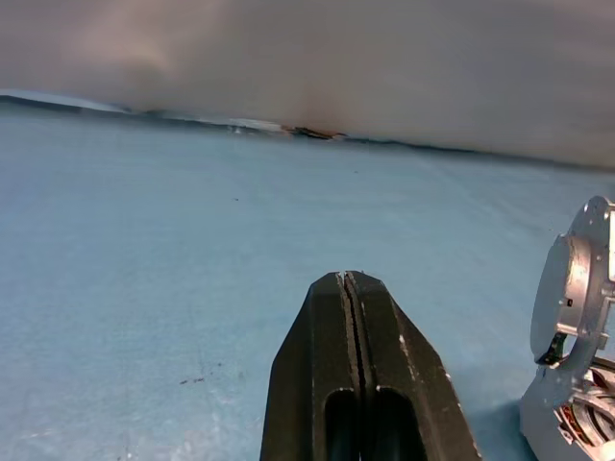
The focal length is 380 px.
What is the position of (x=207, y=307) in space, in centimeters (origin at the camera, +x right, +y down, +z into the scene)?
(-6.2, 4.7, 23.2)

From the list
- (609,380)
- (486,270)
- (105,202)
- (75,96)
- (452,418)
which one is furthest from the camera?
(75,96)

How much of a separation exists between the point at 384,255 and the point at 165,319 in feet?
0.641

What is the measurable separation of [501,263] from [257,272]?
0.839 ft

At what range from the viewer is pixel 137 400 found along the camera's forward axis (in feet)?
0.573

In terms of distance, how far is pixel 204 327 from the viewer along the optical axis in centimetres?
21.8

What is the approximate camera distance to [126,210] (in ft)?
0.972

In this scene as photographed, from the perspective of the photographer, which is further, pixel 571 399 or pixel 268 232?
pixel 268 232

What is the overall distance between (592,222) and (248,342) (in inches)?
7.16

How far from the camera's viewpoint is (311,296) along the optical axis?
85mm

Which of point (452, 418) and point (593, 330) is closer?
point (452, 418)

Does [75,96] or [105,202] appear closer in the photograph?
[105,202]

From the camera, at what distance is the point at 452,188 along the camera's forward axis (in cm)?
53.5

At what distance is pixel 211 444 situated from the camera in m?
0.166

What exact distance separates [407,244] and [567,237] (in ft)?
0.652

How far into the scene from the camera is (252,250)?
298 mm

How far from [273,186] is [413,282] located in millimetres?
176

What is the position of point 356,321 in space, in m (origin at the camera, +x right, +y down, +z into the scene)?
(0.010, 0.018, 0.076)

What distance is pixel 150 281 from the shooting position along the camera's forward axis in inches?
9.44

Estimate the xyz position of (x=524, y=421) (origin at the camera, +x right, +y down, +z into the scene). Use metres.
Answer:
(0.119, 0.105, 0.206)

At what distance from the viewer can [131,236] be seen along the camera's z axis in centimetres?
27.2

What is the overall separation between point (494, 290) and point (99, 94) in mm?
474

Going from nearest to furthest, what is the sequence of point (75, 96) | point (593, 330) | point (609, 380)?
point (593, 330) < point (609, 380) < point (75, 96)
